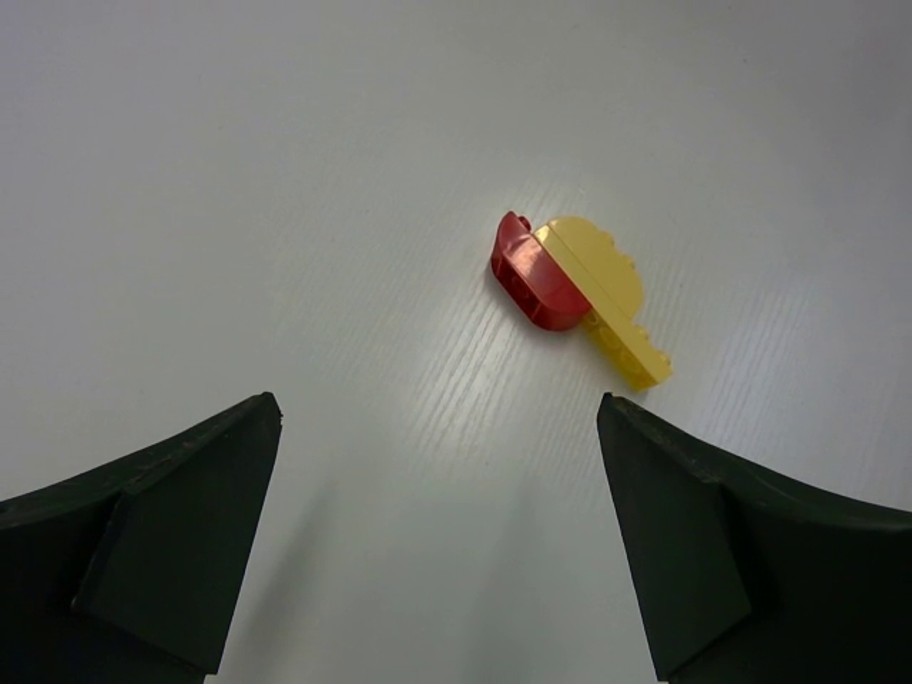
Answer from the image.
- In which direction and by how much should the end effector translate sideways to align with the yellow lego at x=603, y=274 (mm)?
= 76 to the right
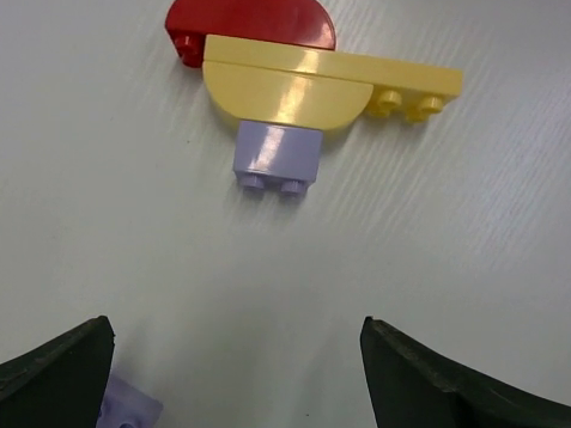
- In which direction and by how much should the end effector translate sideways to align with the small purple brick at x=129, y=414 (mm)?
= 46 to the left
